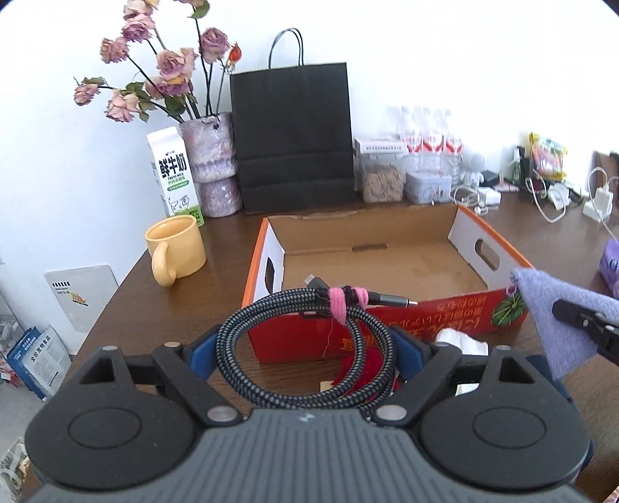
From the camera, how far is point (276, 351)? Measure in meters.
0.272m

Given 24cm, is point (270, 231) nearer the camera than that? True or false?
false

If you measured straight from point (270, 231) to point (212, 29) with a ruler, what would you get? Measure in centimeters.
40.7cm

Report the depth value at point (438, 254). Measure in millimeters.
438mm

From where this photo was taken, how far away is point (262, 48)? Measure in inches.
22.0in

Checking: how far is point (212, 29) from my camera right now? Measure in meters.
0.393m

